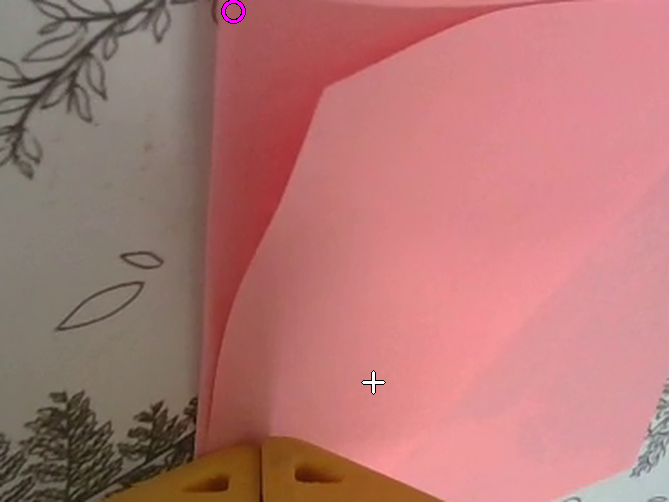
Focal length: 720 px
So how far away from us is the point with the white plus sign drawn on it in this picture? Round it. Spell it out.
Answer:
ten centimetres
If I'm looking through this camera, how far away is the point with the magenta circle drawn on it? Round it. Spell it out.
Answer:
six centimetres
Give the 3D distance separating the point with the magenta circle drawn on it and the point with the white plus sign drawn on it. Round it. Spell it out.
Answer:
six centimetres
